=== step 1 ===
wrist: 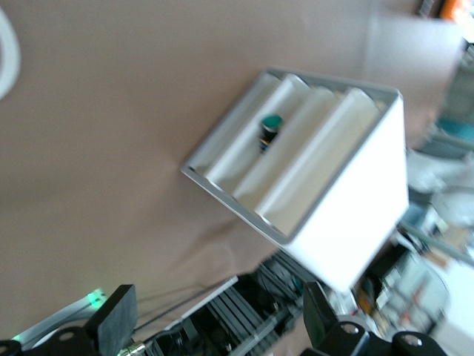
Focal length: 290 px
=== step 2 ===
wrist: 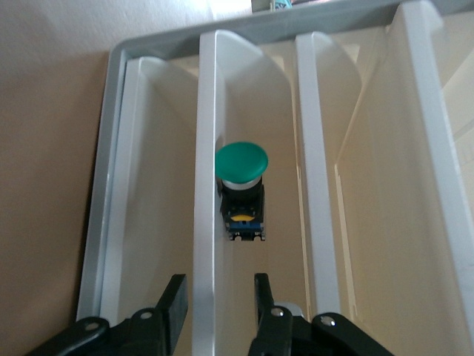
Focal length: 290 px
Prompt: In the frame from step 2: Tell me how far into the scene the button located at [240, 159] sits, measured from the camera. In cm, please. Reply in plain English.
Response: Estimated at 19.2 cm.

